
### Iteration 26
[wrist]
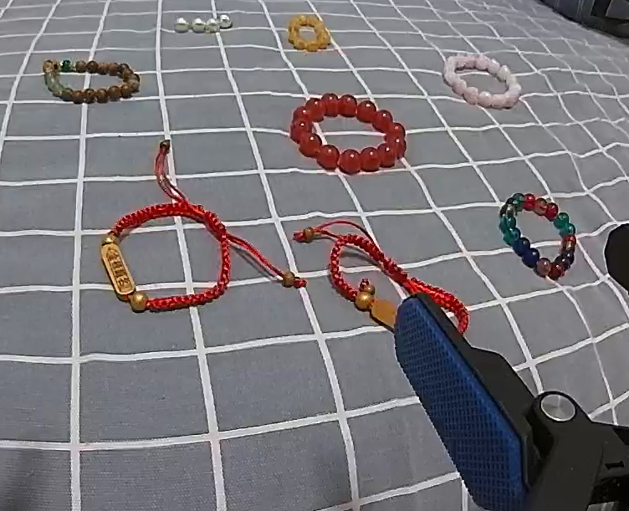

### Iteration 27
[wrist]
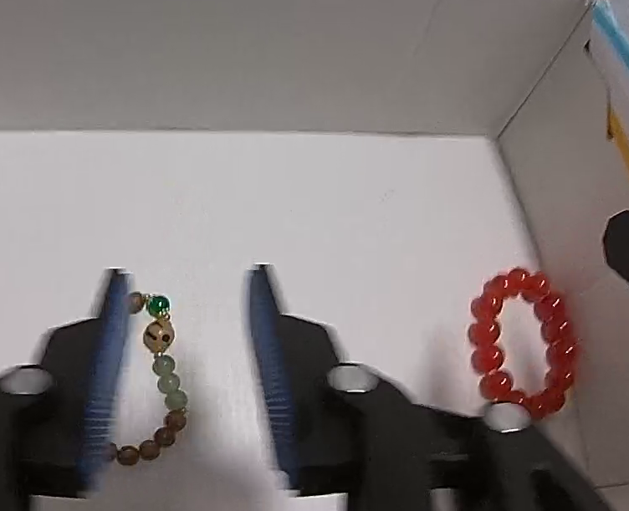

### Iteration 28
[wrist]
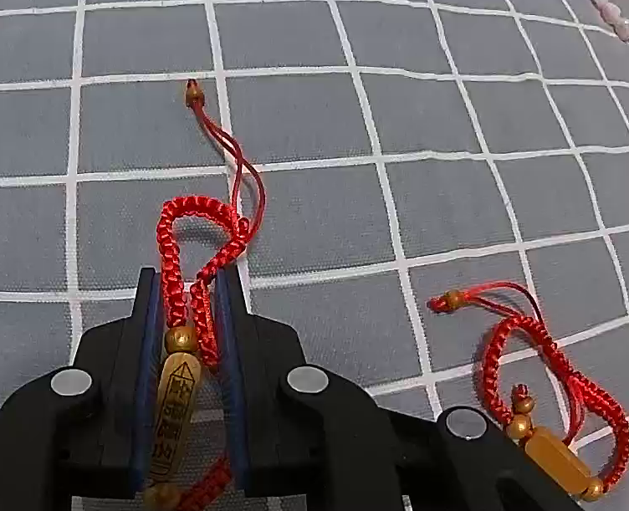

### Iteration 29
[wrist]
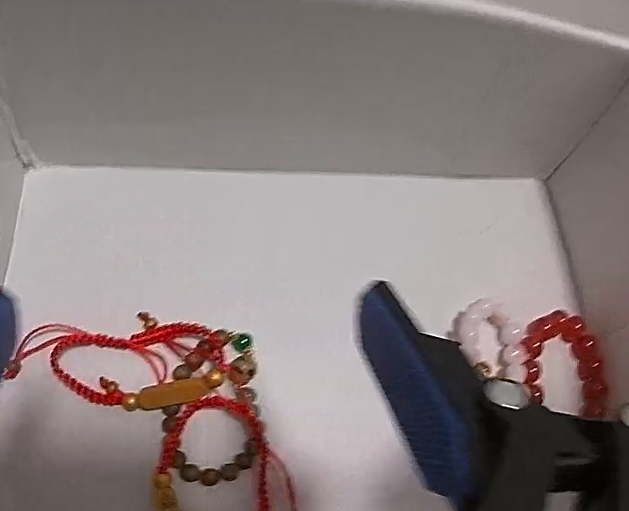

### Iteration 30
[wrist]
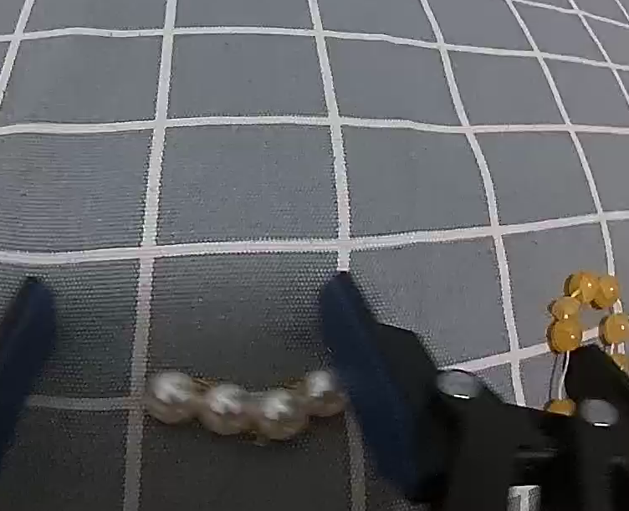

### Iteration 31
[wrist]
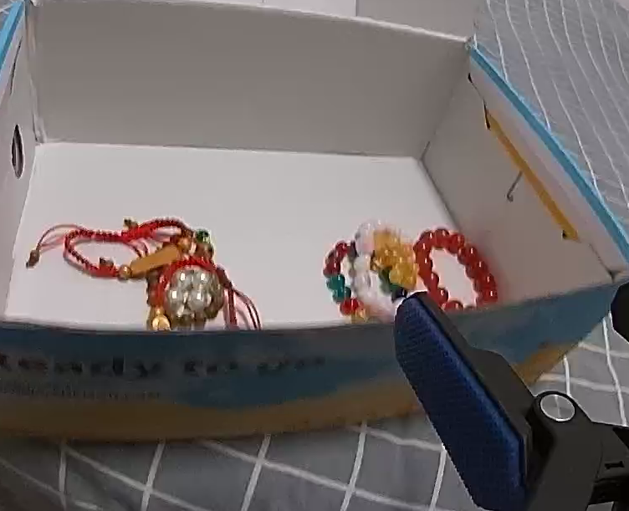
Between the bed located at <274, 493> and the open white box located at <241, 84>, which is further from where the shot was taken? open white box
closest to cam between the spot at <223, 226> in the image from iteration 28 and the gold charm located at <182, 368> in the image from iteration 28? gold charm located at <182, 368> in the image from iteration 28
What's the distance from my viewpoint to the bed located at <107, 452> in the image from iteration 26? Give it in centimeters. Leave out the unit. 16.5
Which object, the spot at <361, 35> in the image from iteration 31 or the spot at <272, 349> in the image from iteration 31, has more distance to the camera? spot at <361, 35> in the image from iteration 31
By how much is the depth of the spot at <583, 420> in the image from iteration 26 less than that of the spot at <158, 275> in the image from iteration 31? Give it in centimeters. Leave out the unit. 20.9
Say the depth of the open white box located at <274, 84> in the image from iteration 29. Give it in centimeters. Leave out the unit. 21.6
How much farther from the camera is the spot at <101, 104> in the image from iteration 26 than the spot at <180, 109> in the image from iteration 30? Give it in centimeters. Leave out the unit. 15.7
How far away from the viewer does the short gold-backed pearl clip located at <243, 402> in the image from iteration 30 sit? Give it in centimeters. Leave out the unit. 10.9
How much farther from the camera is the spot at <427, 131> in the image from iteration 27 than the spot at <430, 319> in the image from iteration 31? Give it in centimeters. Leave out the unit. 18.6
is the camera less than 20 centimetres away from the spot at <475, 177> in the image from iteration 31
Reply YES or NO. NO
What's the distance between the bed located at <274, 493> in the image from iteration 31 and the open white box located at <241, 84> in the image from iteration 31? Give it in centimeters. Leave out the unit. 26.6
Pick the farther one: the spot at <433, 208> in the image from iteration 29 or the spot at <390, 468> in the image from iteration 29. spot at <433, 208> in the image from iteration 29
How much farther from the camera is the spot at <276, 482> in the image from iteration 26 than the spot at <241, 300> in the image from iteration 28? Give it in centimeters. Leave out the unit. 7.1
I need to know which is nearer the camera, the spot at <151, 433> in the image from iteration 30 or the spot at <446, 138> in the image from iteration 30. spot at <151, 433> in the image from iteration 30
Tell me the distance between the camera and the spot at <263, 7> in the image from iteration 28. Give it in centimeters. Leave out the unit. 18.4
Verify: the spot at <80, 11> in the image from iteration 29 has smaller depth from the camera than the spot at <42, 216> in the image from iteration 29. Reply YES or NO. YES
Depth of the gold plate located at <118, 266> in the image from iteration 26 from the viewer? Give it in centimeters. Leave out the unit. 21.5
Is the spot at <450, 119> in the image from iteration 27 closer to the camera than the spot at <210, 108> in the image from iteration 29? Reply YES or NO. NO
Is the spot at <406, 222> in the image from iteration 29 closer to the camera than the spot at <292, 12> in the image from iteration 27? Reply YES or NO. NO
